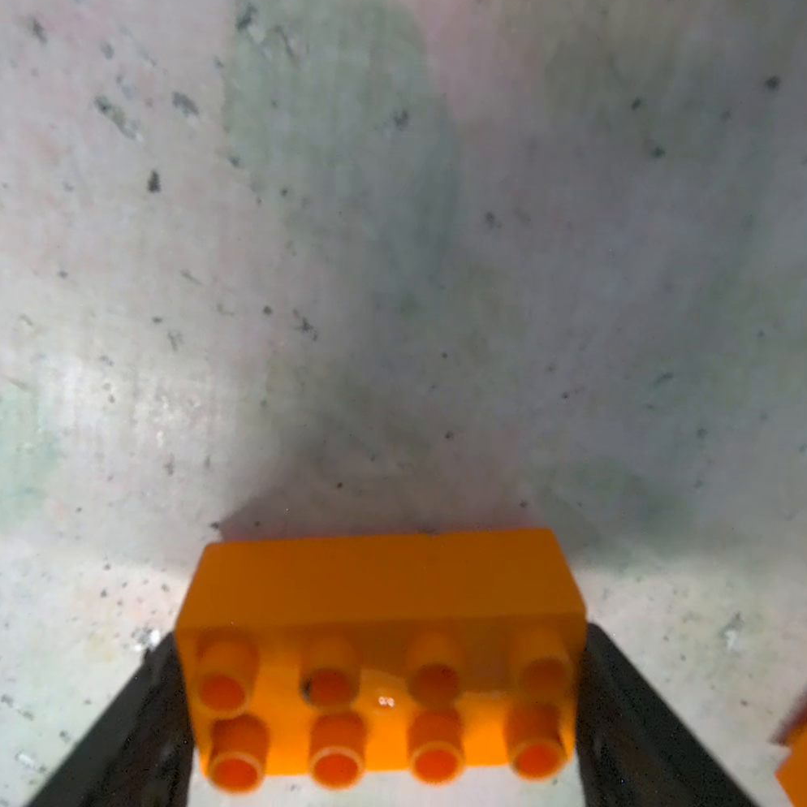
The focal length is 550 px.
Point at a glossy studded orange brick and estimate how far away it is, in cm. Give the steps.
Pixel: (370, 653)
Opposite edges: (183, 670), (581, 653)
Apparent span = sqrt((581 - 183)^2 + (670 - 653)^2) = 398 px
Real span ≈ 6.0 cm
Distance from the camera = focal length * real span / apparent span = 550 * 6.0 / 398 = 8.3 cm
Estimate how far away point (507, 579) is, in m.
0.089
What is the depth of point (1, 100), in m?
0.078
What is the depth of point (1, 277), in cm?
8.6
